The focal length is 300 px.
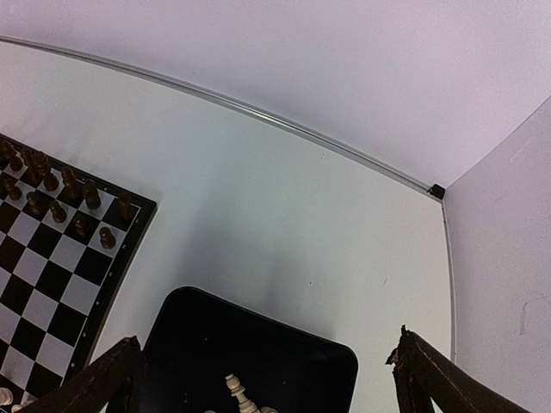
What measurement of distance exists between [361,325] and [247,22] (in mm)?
436

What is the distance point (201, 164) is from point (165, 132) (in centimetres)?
7.4

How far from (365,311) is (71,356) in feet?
1.067

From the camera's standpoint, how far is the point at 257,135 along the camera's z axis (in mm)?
431

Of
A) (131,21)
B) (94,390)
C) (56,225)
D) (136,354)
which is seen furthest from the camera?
(131,21)

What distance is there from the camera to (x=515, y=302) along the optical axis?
0.296 metres

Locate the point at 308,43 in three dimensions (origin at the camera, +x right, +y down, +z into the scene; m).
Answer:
(0.057, -0.236, 0.381)

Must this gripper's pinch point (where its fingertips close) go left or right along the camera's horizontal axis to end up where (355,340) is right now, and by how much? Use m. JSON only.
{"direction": "right", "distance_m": 0.101}

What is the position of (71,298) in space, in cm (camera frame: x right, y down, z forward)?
(-18.6, 8.7, 22.7)

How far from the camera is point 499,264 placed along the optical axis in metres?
0.347

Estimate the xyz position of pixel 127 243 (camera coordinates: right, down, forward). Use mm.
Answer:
(-143, 38, 275)

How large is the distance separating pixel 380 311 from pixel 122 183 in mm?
355

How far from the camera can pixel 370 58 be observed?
1.231ft

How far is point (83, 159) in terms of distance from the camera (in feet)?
1.047

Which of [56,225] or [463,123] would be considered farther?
[463,123]

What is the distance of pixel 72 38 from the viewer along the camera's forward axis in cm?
41.7

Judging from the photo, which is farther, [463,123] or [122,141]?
[463,123]

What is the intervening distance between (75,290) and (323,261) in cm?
27.9

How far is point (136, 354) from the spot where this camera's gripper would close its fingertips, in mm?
48

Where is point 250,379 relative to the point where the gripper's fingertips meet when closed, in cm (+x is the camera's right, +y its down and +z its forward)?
(-1.7, 11.8, 16.3)

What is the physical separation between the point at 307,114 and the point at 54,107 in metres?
0.409

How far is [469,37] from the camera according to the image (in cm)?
30.0

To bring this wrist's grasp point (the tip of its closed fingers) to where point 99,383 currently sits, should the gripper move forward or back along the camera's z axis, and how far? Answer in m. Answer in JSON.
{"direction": "back", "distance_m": 0.029}

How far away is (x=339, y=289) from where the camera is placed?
1.124 ft

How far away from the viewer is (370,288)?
35.6cm

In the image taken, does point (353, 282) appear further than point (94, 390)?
Yes

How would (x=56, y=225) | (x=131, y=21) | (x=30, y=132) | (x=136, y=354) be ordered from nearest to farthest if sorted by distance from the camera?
(x=136, y=354) → (x=56, y=225) → (x=30, y=132) → (x=131, y=21)
